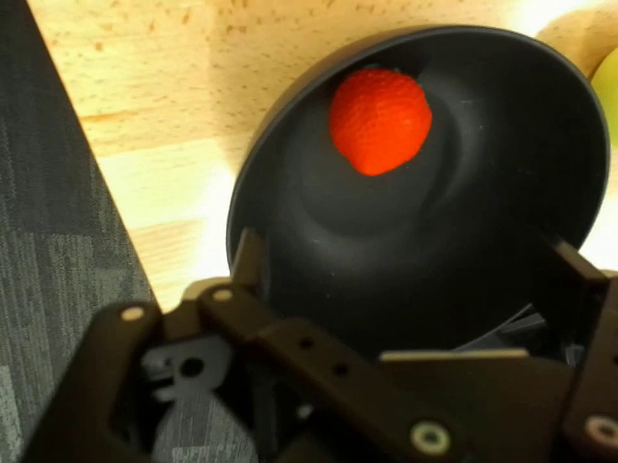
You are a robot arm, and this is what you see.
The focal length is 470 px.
What would you say the width of the red strawberry-like fruit is? Report lengths in m.
roughly 0.043 metres

If I'm looking through this camera, how far away is the red strawberry-like fruit? Report lengths in m.
roughly 0.195 metres

